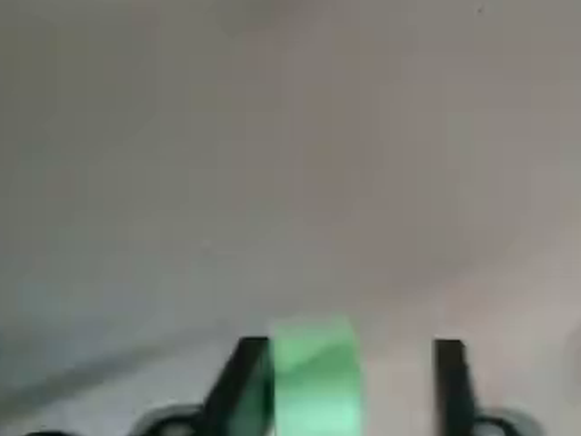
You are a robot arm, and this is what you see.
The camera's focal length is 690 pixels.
Query: Is the distance from the camera to the green cube at (314, 387) smaller than the distance from the camera to point (400, 41)? Return a boolean.
Result: True
Query: Please report the distance between the lens and point (376, 162). No need to be exact.
Result: Approximately 238 millimetres
Query: How far would I have to move to get from the green cube at (314, 387) to point (369, 433) in a straight line? No need to be exact.
Result: Approximately 160 millimetres
Query: Find the depth of point (123, 321). No need to be exact.
Result: Approximately 238 millimetres
Query: Less than 440 millimetres from the camera: is that where point (369, 433) is? Return a boolean.
Result: True
Query: Work out how far point (38, 152) is from the camera's viewpoint. No need to be exact.
Result: Approximately 200 millimetres
Query: Camera distance of point (327, 27)? No need to be exact.
Result: Approximately 208 millimetres
